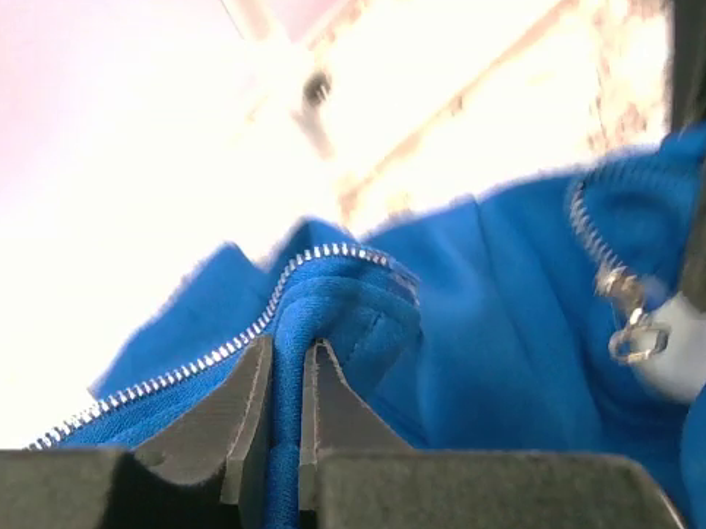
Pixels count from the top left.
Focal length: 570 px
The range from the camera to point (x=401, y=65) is 26 inches.
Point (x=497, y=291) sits 12 inches from the camera.
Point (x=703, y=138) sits 6 inches from the camera.
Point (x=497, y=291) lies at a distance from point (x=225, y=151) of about 18 inches.
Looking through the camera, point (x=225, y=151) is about 26 inches away.
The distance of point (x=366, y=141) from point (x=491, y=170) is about 6 inches.
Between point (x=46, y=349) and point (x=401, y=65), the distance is 19 inches.
